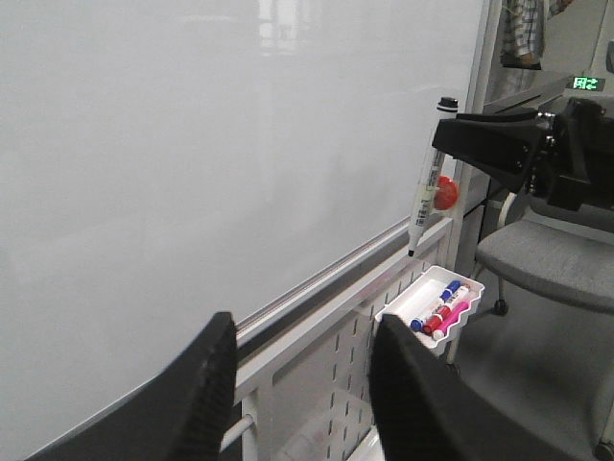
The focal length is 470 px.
What is the depth value of the surface at (173,199)?
1) 614mm 2) 138mm 3) 65mm 4) 291mm
4
200mm: is the surface at (597,174) farther than that from the camera?
1) No 2) Yes
2
what depth is the surface at (595,379) at
1) 1001mm 2) 2483mm 3) 3911mm 4) 1577mm
4
distance the surface at (173,199) and the surface at (141,411)
1) 230mm 2) 648mm 3) 386mm 4) 1086mm
1
What's the 3D distance the surface at (595,379) to the surface at (470,83)?
1) 667mm 2) 2811mm 3) 325mm 4) 1370mm
4
How far is it from the surface at (597,174) over to the surface at (374,174)?
1) 223mm 2) 470mm 3) 106mm
1
Determine the additional camera distance of the surface at (374,174) over the surface at (229,206).
1) 521mm 2) 250mm 3) 361mm 4) 174mm
4
